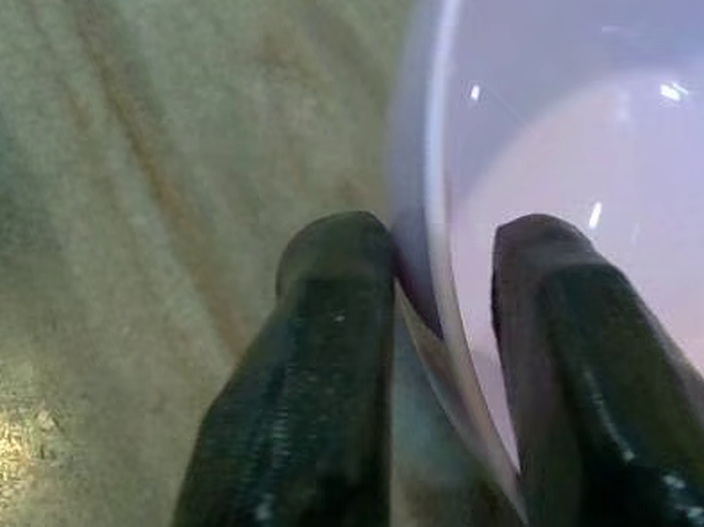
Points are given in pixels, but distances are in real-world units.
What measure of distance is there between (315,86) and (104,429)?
86mm

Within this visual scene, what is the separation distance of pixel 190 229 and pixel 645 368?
4.21 inches

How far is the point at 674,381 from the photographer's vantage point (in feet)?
0.201

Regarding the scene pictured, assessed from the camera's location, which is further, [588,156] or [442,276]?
[588,156]

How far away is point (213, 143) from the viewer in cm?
15.9

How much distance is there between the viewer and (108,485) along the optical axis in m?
0.129

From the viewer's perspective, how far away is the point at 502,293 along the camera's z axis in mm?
84

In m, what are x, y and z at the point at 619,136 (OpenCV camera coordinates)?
(0.056, -0.026, 0.145)

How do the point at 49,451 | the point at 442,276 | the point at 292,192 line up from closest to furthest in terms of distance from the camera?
the point at 442,276
the point at 49,451
the point at 292,192

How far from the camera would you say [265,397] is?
0.064 metres

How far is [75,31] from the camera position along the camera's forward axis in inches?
6.49

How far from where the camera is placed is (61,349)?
136mm

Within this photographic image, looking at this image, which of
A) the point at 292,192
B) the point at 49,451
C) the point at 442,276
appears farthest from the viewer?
the point at 292,192

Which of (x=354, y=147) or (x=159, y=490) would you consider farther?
(x=354, y=147)

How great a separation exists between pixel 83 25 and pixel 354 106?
2.47 inches

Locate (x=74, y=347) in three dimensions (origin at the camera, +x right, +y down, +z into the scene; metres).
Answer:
(-0.049, 0.015, 0.137)

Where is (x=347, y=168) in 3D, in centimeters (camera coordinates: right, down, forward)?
(-0.1, -2.1, 16.0)

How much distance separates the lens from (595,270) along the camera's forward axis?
0.237ft

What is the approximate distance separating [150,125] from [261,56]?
3.2cm

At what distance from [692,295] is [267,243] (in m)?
0.087

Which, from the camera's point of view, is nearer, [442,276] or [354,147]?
[442,276]

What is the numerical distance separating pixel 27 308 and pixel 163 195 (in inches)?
1.29

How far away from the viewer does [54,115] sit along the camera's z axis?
6.12 inches
